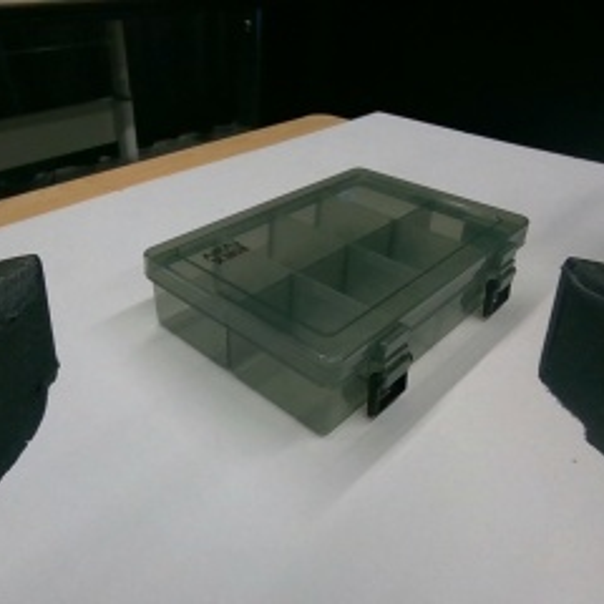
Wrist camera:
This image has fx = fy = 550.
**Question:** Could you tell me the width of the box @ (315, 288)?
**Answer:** Best guess: 0.205 m.

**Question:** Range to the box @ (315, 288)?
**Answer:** Somewhere near 0.281 m.

